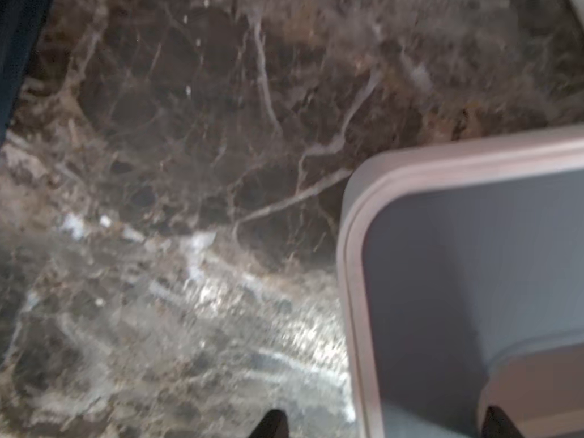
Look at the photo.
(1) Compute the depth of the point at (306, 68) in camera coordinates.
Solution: 0.134 metres
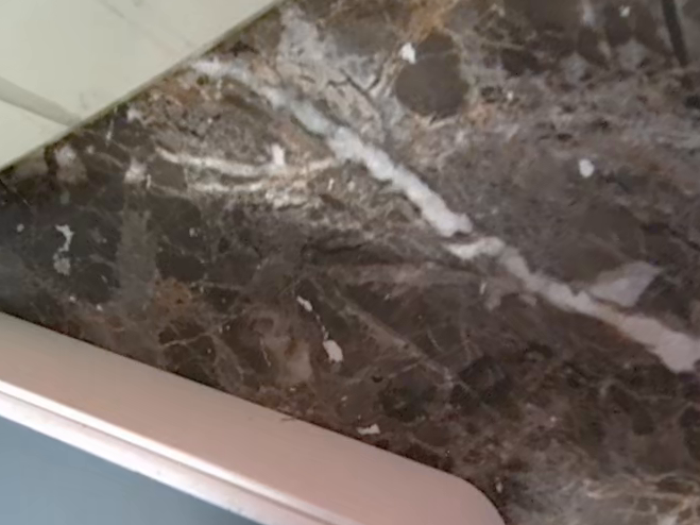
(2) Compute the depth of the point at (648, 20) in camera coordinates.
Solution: 0.160 metres
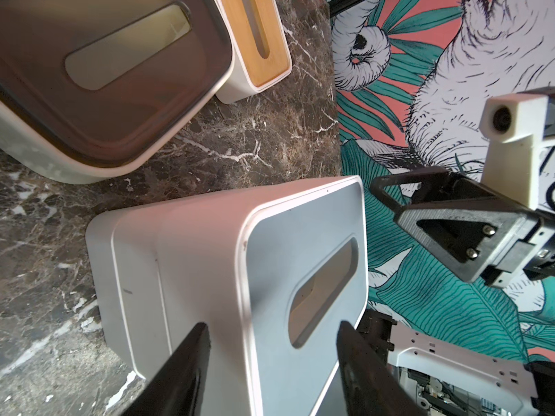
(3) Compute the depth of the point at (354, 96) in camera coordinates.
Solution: 0.719 metres
